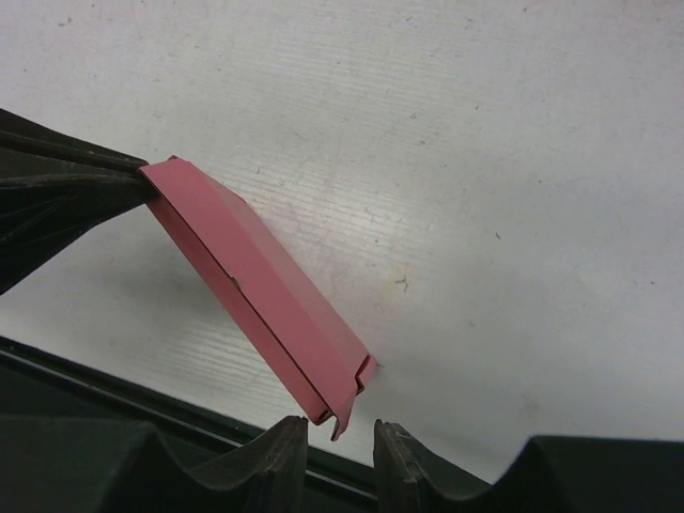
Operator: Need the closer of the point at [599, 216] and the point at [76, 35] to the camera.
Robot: The point at [599, 216].
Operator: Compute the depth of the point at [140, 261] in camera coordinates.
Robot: 26.3cm.
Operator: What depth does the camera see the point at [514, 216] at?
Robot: 23.8cm.
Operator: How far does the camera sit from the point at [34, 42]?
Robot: 28.8cm.
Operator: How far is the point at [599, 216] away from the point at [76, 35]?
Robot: 35.3cm.
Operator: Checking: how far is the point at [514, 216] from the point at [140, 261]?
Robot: 22.7cm.
